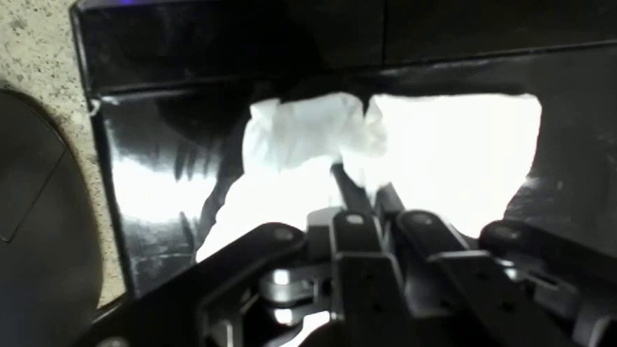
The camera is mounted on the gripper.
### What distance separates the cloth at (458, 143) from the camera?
Approx. 0.169 meters

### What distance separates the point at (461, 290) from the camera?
Approx. 0.100 meters

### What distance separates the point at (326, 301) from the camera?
Approx. 0.094 meters

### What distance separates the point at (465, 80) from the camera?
Approx. 0.170 meters

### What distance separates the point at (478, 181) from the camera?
Approx. 0.177 meters

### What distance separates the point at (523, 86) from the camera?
Approx. 0.176 meters

